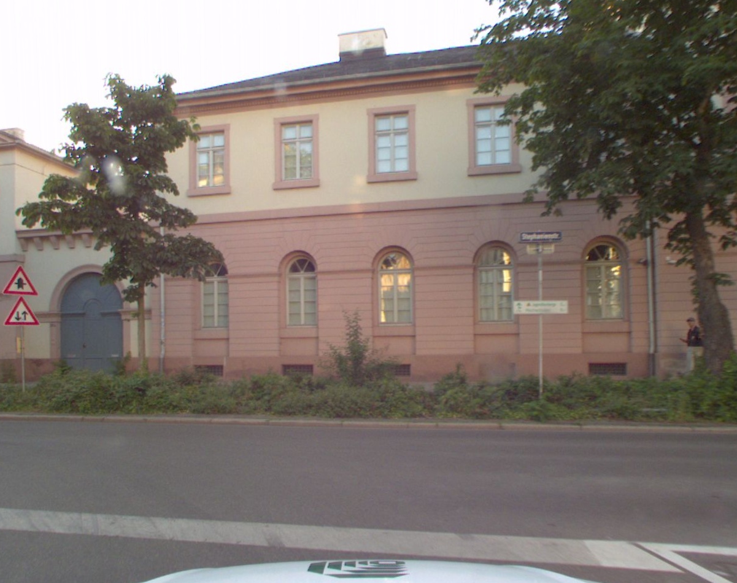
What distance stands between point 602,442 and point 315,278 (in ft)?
40.5

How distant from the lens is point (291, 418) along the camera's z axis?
1170cm

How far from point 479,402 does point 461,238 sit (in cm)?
704

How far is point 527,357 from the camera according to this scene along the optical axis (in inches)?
685

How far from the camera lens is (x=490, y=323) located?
709 inches

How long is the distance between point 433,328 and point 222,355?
6.92 metres

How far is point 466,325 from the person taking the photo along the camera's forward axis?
1794cm

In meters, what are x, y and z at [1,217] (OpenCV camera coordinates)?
(-13.39, -2.63, 21.46)

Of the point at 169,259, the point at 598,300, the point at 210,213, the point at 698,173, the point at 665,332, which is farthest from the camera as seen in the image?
the point at 210,213

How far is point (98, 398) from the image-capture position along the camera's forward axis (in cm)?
1310

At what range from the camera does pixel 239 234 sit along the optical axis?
1959cm

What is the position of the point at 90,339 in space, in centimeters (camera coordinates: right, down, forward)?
(-1009, 172, 2113)

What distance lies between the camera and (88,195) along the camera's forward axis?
13802mm

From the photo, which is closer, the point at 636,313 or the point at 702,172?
the point at 702,172

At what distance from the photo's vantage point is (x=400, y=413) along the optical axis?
1172 cm

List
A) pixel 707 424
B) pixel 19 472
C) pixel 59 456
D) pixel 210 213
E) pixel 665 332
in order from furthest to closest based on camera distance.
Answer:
pixel 210 213, pixel 665 332, pixel 707 424, pixel 59 456, pixel 19 472

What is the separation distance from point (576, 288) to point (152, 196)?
38.6ft

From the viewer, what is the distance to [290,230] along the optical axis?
19.3 meters

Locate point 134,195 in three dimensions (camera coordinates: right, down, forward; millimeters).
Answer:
(-4934, -1970, 12499)

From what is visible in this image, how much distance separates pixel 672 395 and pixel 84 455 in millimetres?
10077

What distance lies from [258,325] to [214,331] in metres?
1.64

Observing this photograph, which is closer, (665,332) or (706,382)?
(706,382)

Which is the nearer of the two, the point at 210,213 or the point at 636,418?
the point at 636,418
